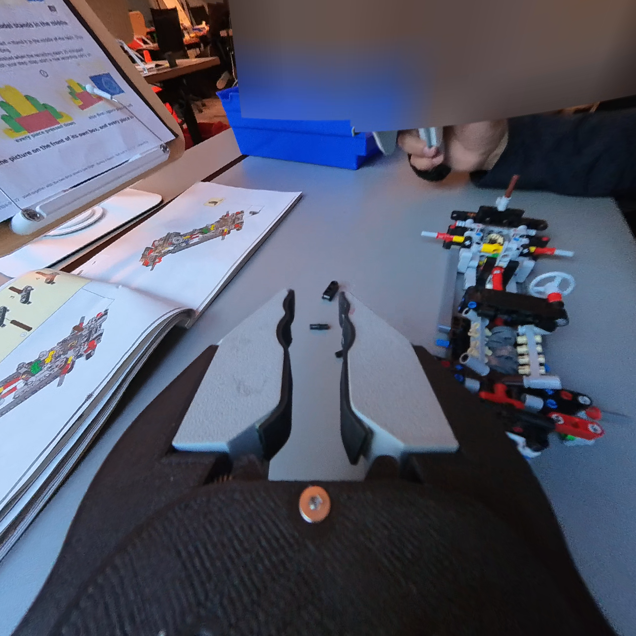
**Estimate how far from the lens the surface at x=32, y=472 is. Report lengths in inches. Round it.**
~6 inches.

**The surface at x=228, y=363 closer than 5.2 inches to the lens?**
Yes.

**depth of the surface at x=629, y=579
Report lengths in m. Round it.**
~0.12 metres.

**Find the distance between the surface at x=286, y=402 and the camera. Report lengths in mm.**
~74 millimetres.

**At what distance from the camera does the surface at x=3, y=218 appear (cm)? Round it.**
~25 centimetres.

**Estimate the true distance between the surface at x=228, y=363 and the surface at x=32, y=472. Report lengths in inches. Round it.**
~7 inches.

